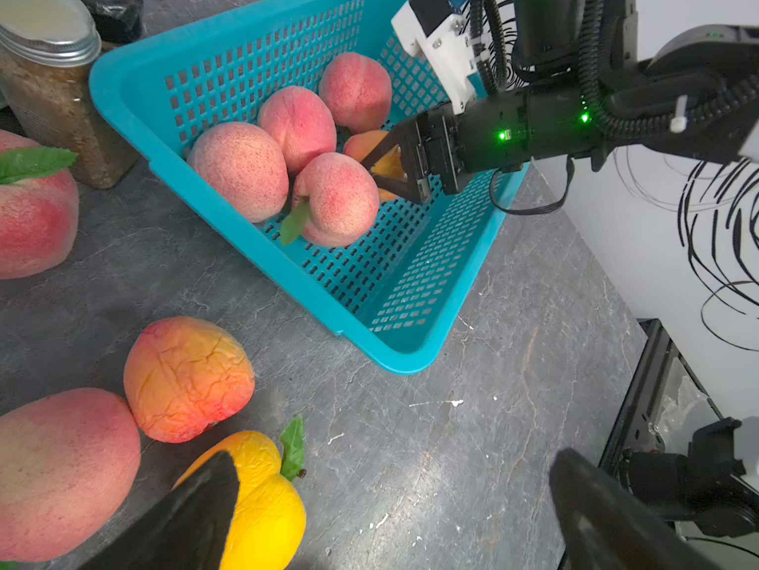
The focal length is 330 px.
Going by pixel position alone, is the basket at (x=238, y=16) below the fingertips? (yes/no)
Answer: no
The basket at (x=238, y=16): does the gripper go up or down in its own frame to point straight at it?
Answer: up
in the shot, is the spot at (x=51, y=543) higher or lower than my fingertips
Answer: lower
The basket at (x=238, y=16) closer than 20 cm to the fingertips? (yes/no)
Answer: no
